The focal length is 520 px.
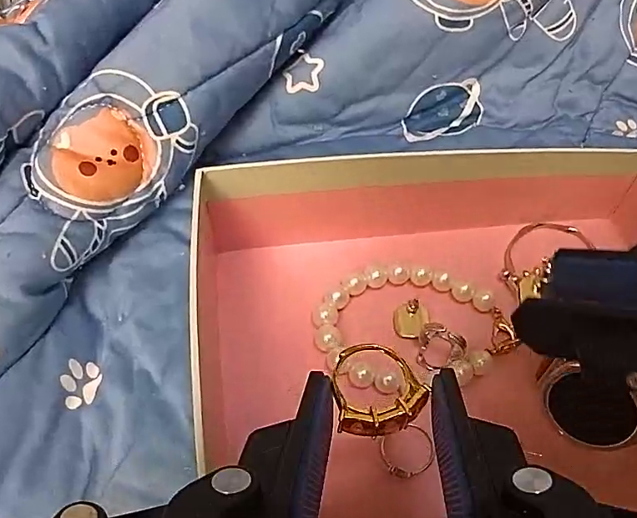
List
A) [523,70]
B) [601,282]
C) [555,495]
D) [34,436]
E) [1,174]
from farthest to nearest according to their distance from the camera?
[523,70]
[1,174]
[34,436]
[601,282]
[555,495]

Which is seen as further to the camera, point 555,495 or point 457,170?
point 457,170

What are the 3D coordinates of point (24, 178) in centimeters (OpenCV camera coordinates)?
(-11.9, -3.1, 18.0)

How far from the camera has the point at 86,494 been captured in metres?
0.15

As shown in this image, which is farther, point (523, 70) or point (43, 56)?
point (523, 70)

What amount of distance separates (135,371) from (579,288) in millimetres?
152

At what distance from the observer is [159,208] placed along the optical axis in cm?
22.1

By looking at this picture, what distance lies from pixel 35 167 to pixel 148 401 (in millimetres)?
102

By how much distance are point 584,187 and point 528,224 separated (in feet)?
0.11

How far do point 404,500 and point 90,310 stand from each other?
14.0cm

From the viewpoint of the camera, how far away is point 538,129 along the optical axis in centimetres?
26.8

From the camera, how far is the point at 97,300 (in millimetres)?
197

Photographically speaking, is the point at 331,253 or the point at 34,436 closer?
the point at 34,436

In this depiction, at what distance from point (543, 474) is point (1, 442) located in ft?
0.55

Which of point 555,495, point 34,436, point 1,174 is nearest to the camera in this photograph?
point 555,495

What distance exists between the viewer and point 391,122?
26.5 cm

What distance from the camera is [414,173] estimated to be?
7.58 inches

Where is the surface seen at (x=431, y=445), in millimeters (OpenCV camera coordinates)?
(38, 66, 168)

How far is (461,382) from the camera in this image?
180 mm

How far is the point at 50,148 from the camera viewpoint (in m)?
0.19

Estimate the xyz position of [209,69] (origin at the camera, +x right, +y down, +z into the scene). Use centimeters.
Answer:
(-4.8, -7.9, 20.2)

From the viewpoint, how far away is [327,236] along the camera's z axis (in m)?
0.22

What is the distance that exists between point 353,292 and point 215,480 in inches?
5.07
